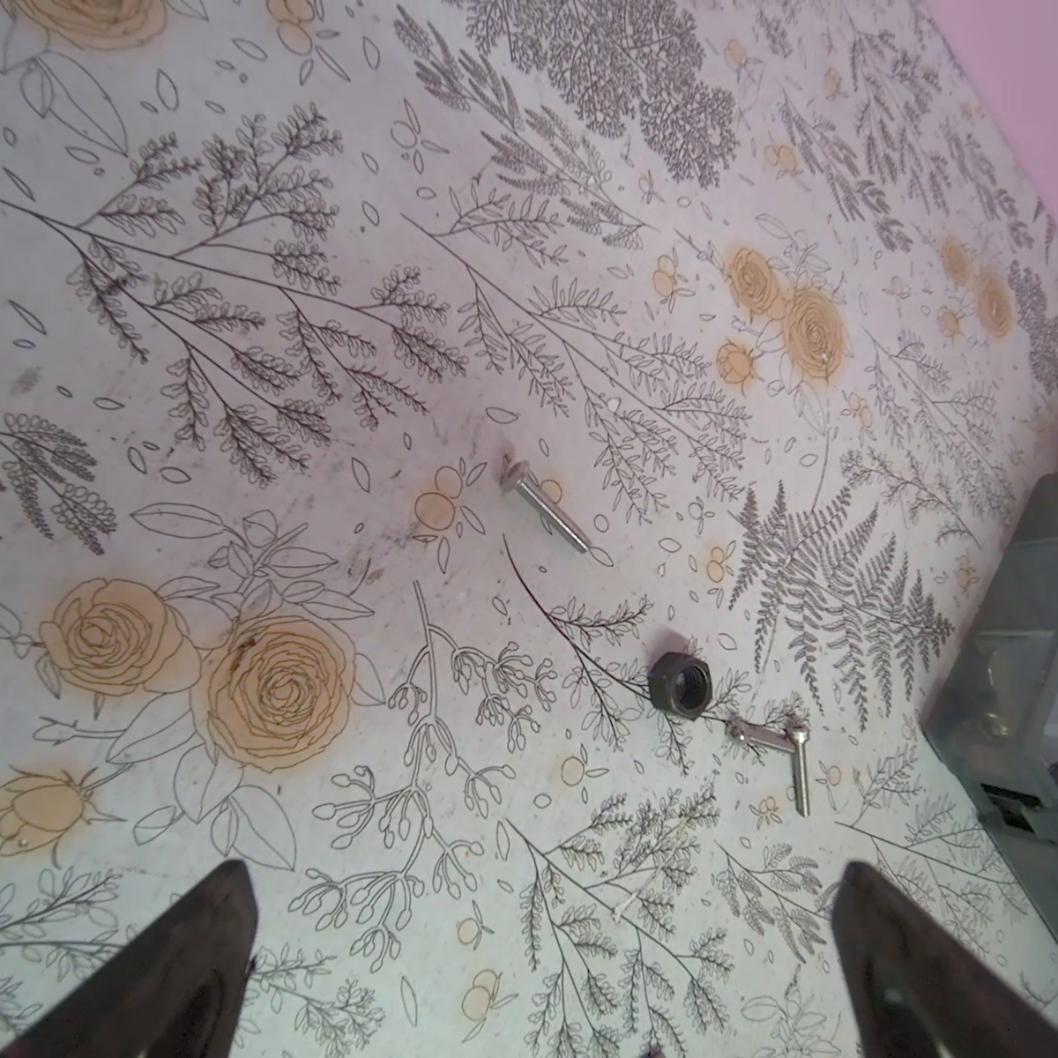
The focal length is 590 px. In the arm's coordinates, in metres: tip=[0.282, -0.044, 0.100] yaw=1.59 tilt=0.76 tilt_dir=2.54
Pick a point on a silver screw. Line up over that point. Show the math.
Silver screw: at (516, 482)
Going straight down, the gripper lands at: (404, 766)
Error right in the picture ≈ 0.032 m
Error up in the picture ≈ 0.081 m
Picture right, in the arm's axes = (cos(yaw), sin(yaw)) = (cos(1.59), sin(1.59)) = (-0.019, 1.000)
Picture up, in the arm's axes = (-sin(yaw), cos(yaw)) = (-1.000, -0.019)
Move = error right * picture right + error up * picture up = 0.032 * (-0.019, 1.000) + 0.081 * (-1.000, -0.019) = (-0.082, 0.030) m
Goal = tip + move = (0.282, -0.044) + (-0.082, 0.030) = (0.200, -0.014) m
Length of the move = sqrt((-0.082)^2 + 0.030^2) = 0.087 m
Lined up before the move (within 0.02 m)? 0.087 >= 0.02, so no
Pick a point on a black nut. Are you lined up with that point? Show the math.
Black nut: at (681, 681)
Going straight down, the gripper lands at: (404, 766)
Error right in the picture ≈ 0.100 m
Error up in the picture ≈ 0.019 m
Picture right, in the arm's axes = (cos(yaw), sin(yaw)) = (cos(1.59), sin(1.59)) = (-0.019, 1.000)
Picture up, in the arm's axes = (-sin(yaw), cos(yaw)) = (-1.000, -0.019)
Move = error right * picture right + error up * picture up = 0.100 * (-0.019, 1.000) + 0.019 * (-1.000, -0.019) = (-0.021, 0.100) m
Goal = tip + move = (0.282, -0.044) + (-0.021, 0.100) = (0.261, 0.056) m
Length of the move = sqrt((-0.021)^2 + 0.100^2) = 0.102 m
Lined up (within 0.02 m)? 0.102 >= 0.02, so no
